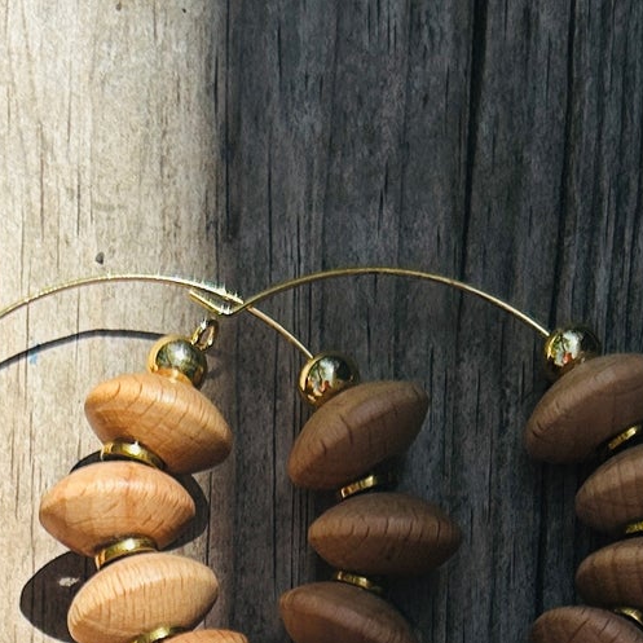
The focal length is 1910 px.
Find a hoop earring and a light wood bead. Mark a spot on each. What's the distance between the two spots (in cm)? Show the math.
Hoop earring: pixel (98, 616), depth ≈ 18.5 cm
Light wood bead: pixel (115, 506), depth ≈ 18.7 cm
Difference across the image ≈ 1.1 cm
Depth difference = 18.7 − 18.5 = 0.2 cm
Total distance = √(difference across the image² + depth difference²) = √(1.1² + 0.2²) = 1.1 cm
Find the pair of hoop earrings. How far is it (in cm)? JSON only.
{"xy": [166, 597], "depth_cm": 18.6}
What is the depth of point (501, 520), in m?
0.20
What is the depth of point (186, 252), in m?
0.20
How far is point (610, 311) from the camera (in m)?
0.20
